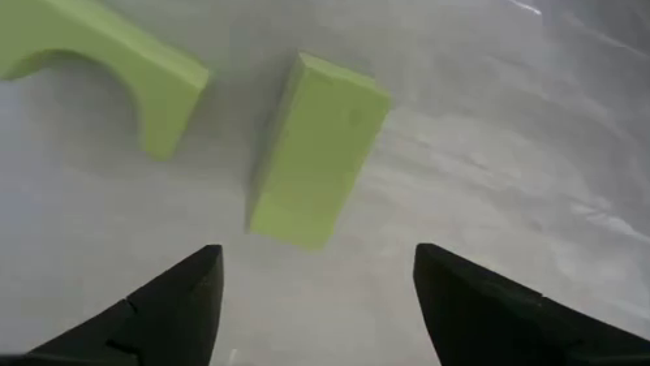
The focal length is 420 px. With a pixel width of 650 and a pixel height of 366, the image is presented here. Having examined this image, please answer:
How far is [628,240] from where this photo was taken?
0.211 meters

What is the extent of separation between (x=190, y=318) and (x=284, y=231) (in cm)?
7.9

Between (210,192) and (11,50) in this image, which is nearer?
(11,50)

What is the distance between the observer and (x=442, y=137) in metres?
0.176

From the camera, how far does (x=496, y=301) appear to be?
76 millimetres

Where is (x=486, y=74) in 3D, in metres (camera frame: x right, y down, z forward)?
(0.061, -0.041, 0.167)

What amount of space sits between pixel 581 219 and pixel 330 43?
0.463 ft

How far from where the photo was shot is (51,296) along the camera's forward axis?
0.184 m

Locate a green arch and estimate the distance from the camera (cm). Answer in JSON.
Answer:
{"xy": [91, 52], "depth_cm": 11.8}

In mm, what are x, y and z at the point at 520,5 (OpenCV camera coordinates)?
(69, -63, 158)

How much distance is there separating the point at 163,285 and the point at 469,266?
6.4cm

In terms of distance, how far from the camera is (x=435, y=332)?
0.098 metres

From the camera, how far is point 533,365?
0.067 metres

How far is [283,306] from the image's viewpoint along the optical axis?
0.665ft

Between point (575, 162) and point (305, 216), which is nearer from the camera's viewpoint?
point (305, 216)

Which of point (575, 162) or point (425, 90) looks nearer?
point (425, 90)

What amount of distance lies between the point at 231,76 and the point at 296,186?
1.90 inches

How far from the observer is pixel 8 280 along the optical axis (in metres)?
0.178

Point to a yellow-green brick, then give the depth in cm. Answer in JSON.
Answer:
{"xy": [315, 149], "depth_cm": 14.0}
